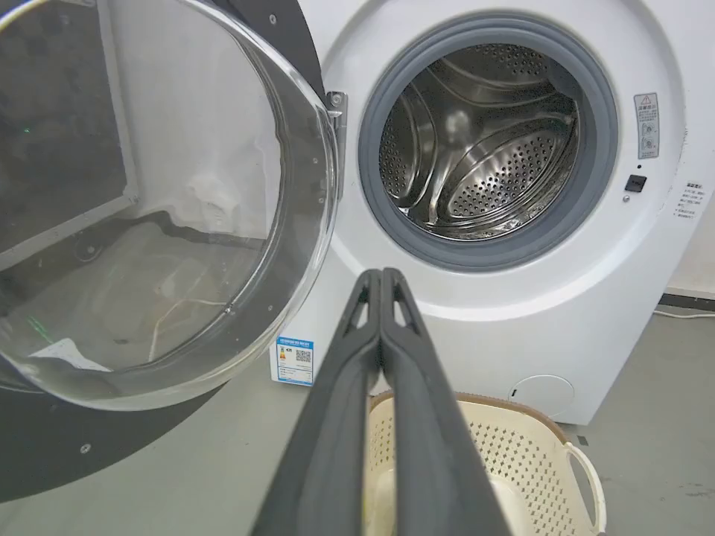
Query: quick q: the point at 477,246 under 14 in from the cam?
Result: Nope.
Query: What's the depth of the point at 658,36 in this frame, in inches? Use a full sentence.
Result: Relative to the camera, the point at 658,36 sits at a depth of 14.1 in.
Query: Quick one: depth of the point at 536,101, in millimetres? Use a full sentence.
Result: From the lens, the point at 536,101 is about 728 mm away.
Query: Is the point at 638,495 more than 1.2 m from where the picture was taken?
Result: Nope.
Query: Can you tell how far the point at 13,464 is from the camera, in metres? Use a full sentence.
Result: The camera sees the point at 13,464 at a depth of 0.266 m.
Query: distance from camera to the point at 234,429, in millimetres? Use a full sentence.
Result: The estimated depth of the point at 234,429 from the camera is 661 mm.
